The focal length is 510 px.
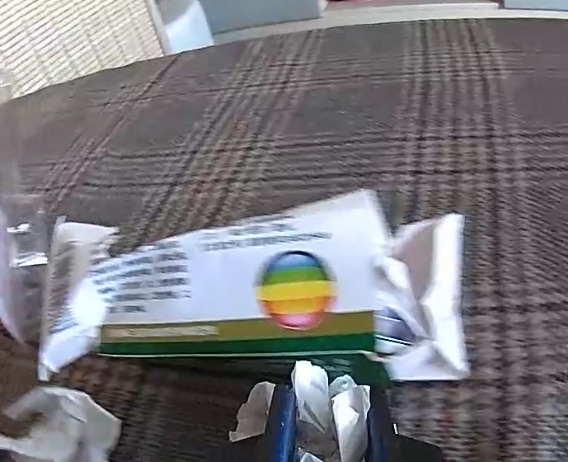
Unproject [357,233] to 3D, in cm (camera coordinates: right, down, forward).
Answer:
(1.9, 0.1, 13.3)

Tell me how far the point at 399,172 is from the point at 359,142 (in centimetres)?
3.5

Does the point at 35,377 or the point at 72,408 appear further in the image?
the point at 35,377

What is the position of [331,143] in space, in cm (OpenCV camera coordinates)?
(2.4, -4.4, 25.2)

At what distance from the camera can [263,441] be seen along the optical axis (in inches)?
3.59

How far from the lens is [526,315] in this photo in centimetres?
15.0

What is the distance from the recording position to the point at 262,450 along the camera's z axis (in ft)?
0.29

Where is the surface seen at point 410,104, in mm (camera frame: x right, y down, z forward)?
(68, -70, 264)

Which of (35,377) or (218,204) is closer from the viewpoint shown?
(35,377)

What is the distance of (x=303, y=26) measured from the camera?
54.37 inches

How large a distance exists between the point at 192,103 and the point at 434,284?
0.773ft

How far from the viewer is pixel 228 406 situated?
0.15 m

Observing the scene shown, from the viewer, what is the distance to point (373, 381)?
0.14 metres

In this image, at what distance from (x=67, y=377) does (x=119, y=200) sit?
0.360 ft

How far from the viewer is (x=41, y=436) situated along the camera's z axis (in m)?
0.14

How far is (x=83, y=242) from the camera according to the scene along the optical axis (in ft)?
0.53

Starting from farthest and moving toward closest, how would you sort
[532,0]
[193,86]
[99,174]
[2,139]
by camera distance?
[532,0]
[2,139]
[193,86]
[99,174]

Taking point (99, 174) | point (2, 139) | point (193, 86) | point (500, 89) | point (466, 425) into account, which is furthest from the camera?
point (2, 139)

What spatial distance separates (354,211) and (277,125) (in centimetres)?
15.5

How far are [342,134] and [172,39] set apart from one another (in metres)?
0.97

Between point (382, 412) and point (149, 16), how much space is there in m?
1.07

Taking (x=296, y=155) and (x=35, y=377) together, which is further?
(x=296, y=155)

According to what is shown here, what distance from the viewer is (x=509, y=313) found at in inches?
5.99
